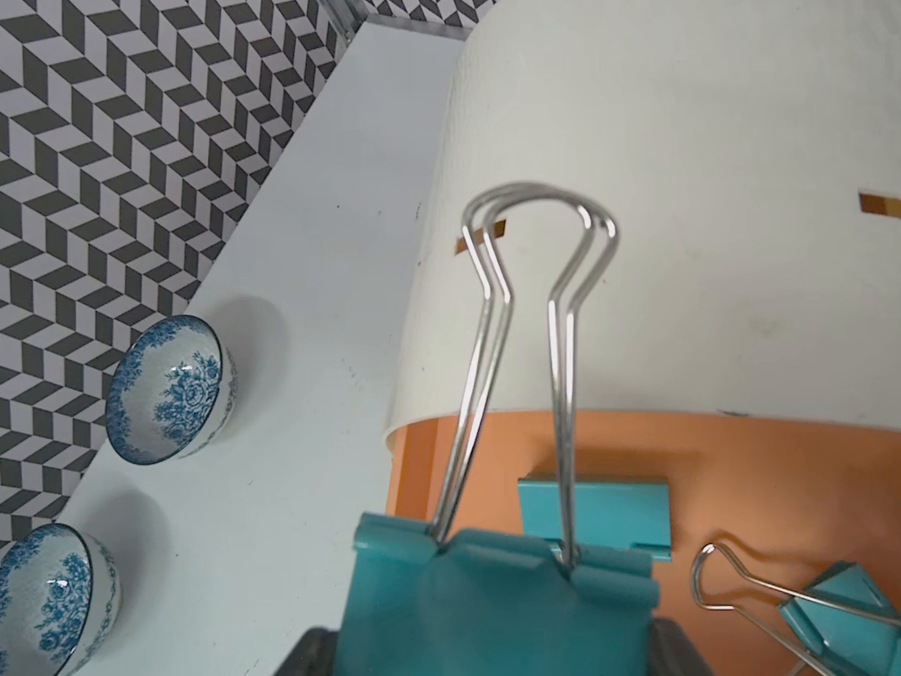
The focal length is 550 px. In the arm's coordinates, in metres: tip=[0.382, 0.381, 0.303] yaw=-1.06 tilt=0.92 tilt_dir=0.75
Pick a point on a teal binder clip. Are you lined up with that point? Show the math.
Teal binder clip: at (496, 649)
Where the gripper would land if lowered straight down: (467, 641)
Error right in the image ≈ 0.008 m
Error up in the image ≈ 0.000 m
Image right, in the arm's axes = (cos(yaw), sin(yaw)) = (cos(-1.06), sin(-1.06)) = (0.489, -0.872)
Image up, in the arm's axes = (-sin(yaw), cos(yaw)) = (0.872, 0.489)
Move = error right × image right + error up × image up = 0.008 × (0.489, -0.872) + 0.000 × (0.872, 0.489) = (0.004, -0.007) m
Goal = tip + move = (0.382, 0.381) + (0.004, -0.007) = (0.386, 0.374) m
Length of the move = √(0.004² + (-0.007)²) = 0.008 m
Lined up (within 0.02 m)? 0.008 < 0.02, so yes
